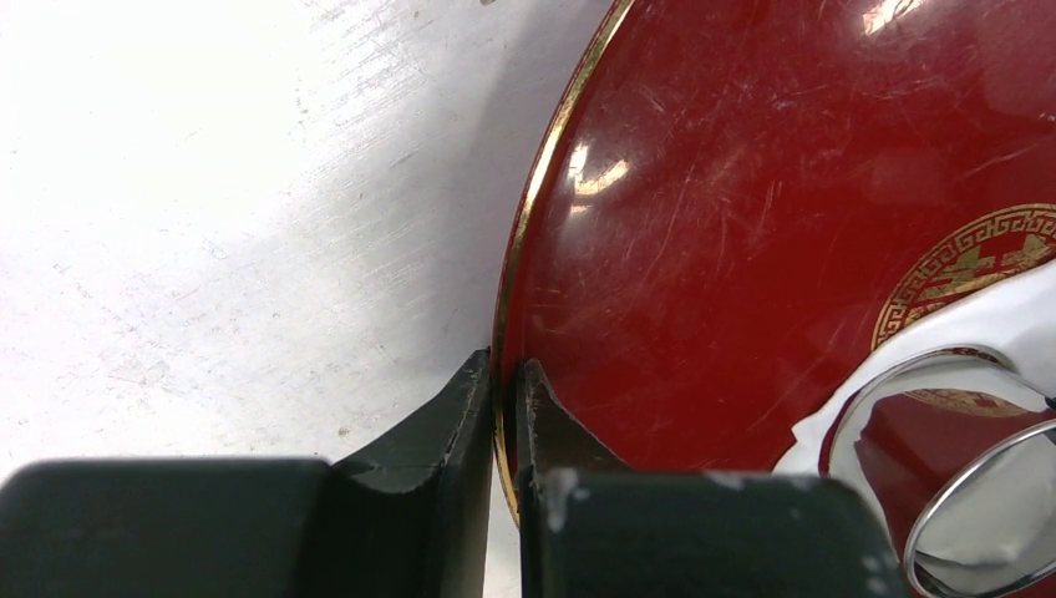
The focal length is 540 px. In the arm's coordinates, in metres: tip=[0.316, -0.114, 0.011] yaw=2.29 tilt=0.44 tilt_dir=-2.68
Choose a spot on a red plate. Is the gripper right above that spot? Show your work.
Red plate: at (793, 181)
Spot straight below the gripper: (506, 361)
Offset right in the picture: about 0.073 m
Offset up in the picture: about 0.050 m
Picture right, in the arm's axes = (cos(yaw), sin(yaw)) = (cos(2.29), sin(2.29)) = (-0.659, 0.752)
Picture up, in the arm's axes = (-sin(yaw), cos(yaw)) = (-0.752, -0.659)
Move = offset right * picture right + offset up * picture up = 0.073 * (-0.659, 0.752) + 0.050 * (-0.752, -0.659) = (-0.086, 0.022) m
New position = tip + move = (0.316, -0.114) + (-0.086, 0.022) = (0.230, -0.092) m
Distance to move = sqrt((-0.086)^2 + 0.022^2) = 0.089 m
Lined up (within 0.02 m)? 0.089 >= 0.02, so no
